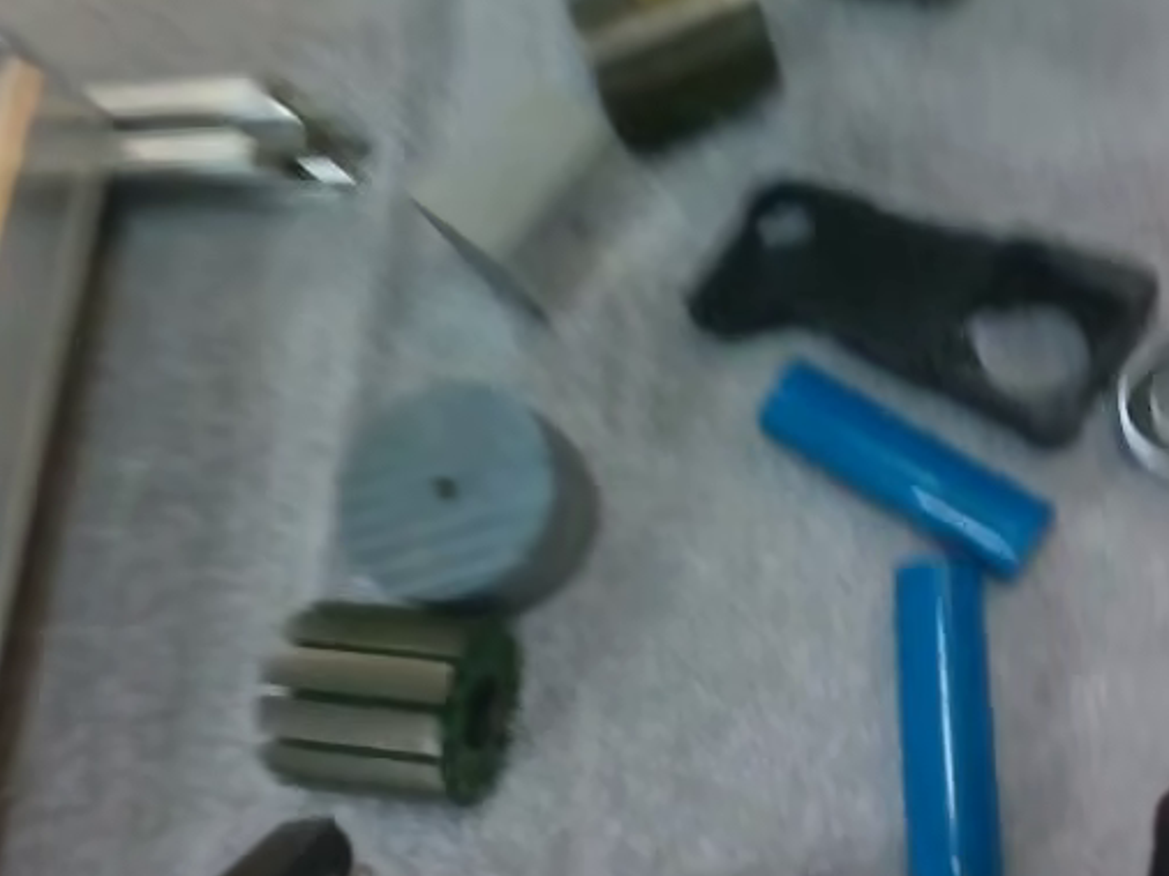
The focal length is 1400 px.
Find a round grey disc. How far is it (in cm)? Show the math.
Position in the image: (465, 495)
Endpoints: (339, 487), (595, 503)
Apparent span = sqrt((595 - 339)^2 + (503 - 487)^2) = 256 px
Actual span ≈ 5.3 cm
Distance from the camera = focal length * actual span / apparent span = 1400 * 5.3 / 256 = 29.0 cm
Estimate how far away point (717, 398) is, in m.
0.309
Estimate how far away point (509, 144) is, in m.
0.299
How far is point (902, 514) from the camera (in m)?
0.283
